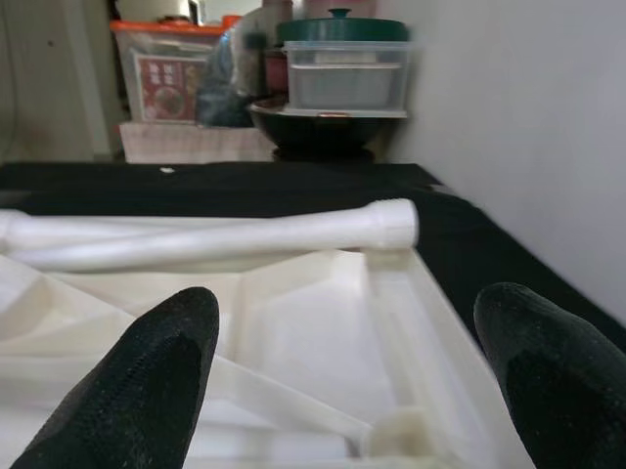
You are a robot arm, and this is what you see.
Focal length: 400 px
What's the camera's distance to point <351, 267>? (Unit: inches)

13.3 in.

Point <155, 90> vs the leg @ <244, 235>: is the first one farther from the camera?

Yes.

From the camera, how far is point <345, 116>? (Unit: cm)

84.0 cm.

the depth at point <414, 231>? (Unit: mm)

352 mm.

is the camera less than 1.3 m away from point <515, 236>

Yes.

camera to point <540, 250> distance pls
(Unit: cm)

49.8 cm.

